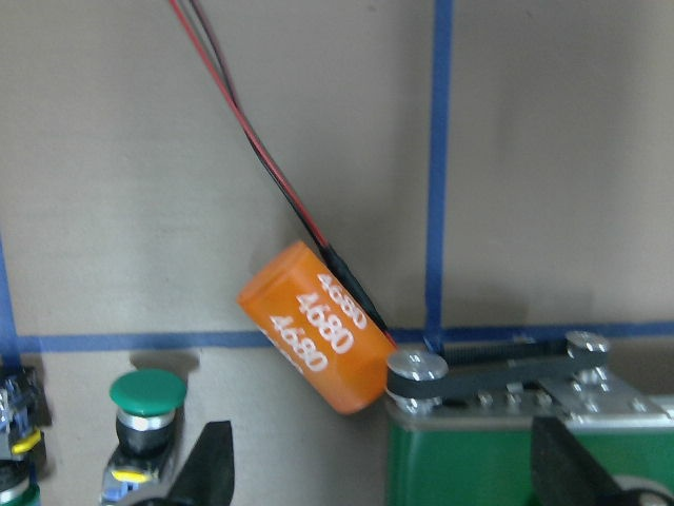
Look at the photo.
Looking at the picture, what's the actual width of the green button at 145,392 (mm)? Use a full sentence. -> The true width of the green button at 145,392 is 37 mm.
Looking at the picture, what's the actual width of the plain orange cylinder at 296,300 (mm)? Use a full sentence. -> The true width of the plain orange cylinder at 296,300 is 43 mm.
How far away from the viewer does the plain orange cylinder at 296,300 sit (mm)? Use a full sentence. -> The range from the camera to the plain orange cylinder at 296,300 is 231 mm.
Taking depth into account, what's the distance between the green button at 145,392 and the plain orange cylinder at 296,300 (mm)? Use a full sentence. -> The 3D distance between the green button at 145,392 and the plain orange cylinder at 296,300 comes to 97 mm.
Length of the plain orange cylinder at 296,300 (mm)? Use a full sentence. -> The longest measurement of the plain orange cylinder at 296,300 is around 86 mm.
What's the distance to the green button at 145,392 from the camera position (mm)? Use a full sentence. -> In camera coordinates, the green button at 145,392 has a depth of 253 mm.
